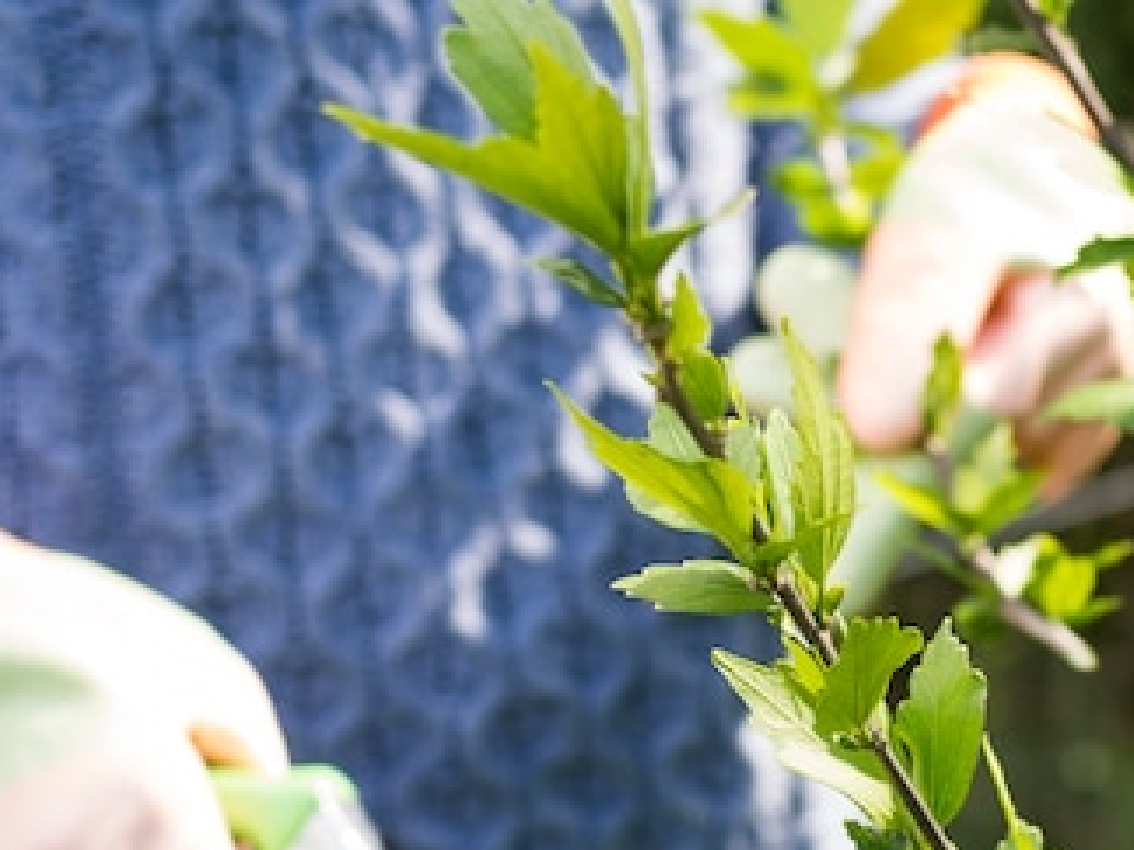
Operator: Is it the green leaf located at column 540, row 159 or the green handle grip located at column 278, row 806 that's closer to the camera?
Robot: green leaf
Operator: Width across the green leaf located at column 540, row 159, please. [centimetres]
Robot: 2.6
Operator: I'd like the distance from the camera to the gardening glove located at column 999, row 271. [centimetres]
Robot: 83.9
